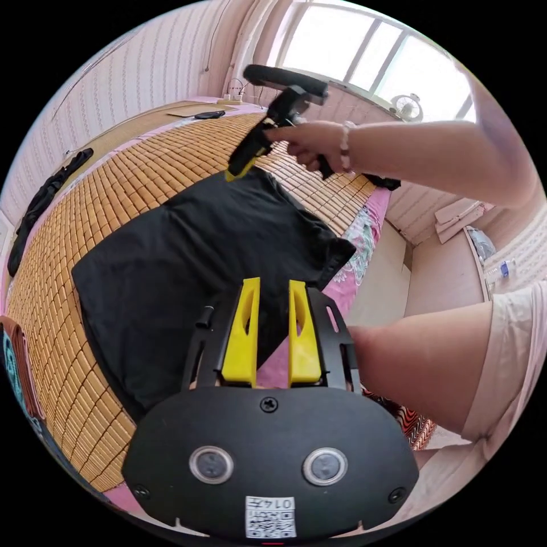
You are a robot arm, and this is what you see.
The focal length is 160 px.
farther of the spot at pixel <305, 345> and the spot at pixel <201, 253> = the spot at pixel <201, 253>
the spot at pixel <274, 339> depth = 225 millimeters
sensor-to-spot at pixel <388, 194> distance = 572 millimeters
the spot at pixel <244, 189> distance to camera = 322 millimeters
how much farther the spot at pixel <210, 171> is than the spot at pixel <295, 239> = 58 millimeters
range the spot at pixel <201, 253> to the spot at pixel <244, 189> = 181 millimeters
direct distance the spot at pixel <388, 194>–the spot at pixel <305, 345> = 831 millimeters
